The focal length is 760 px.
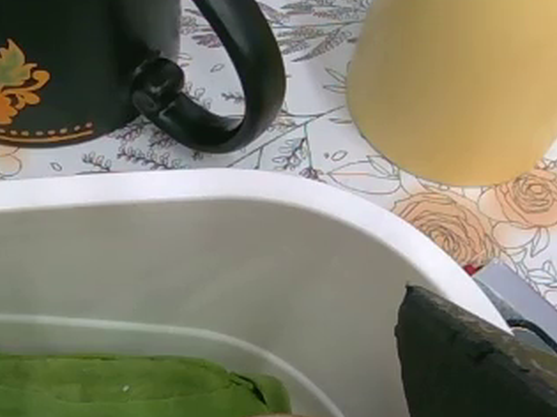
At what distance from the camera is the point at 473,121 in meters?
0.256

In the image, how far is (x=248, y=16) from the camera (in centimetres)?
21.1

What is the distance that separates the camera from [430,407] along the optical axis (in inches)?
5.18

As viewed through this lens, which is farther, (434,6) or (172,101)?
(172,101)

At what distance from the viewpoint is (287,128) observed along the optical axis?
28.7cm

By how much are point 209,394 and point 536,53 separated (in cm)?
13.6

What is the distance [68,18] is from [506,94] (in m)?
0.136

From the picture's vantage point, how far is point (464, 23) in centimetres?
23.1

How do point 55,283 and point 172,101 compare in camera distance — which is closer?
point 55,283

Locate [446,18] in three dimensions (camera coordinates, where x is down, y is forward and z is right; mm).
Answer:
(-56, 234, 49)

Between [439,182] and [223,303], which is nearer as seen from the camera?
[223,303]

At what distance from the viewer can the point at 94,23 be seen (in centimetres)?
22.5

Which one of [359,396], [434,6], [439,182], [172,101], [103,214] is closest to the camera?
[103,214]

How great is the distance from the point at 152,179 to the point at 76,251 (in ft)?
0.086

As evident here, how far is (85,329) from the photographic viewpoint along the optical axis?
0.642 feet

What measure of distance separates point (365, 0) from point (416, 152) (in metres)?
0.087

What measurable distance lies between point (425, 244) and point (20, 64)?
0.136 m

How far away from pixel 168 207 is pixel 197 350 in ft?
0.172

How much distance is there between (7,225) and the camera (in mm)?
166

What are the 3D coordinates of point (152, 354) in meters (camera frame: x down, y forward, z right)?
(0.040, 0.205, -0.035)

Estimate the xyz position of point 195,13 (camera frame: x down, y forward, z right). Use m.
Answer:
(-0.081, 0.312, -0.035)

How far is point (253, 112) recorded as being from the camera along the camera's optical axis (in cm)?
22.7

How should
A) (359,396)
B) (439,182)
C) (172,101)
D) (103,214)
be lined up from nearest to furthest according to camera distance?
(103,214) < (359,396) < (172,101) < (439,182)
